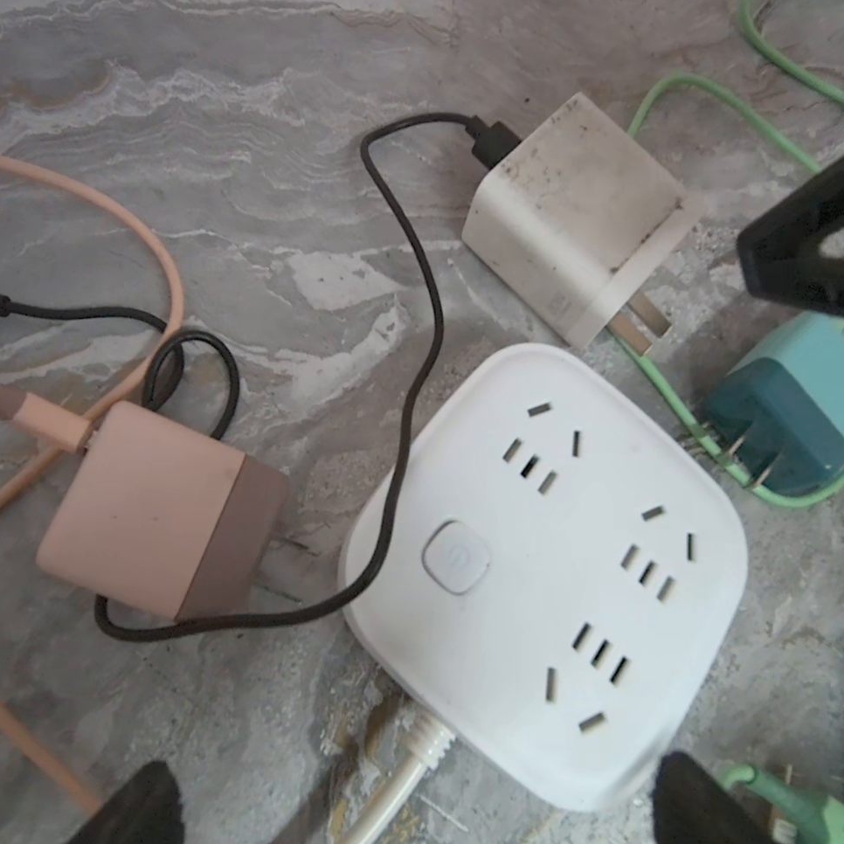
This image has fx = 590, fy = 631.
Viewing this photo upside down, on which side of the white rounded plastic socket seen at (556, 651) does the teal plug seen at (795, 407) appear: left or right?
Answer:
left
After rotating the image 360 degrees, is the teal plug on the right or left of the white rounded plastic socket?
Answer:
right
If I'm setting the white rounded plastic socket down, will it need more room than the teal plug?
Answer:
yes
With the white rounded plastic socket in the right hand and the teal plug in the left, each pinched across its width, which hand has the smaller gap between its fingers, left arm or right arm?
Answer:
left arm
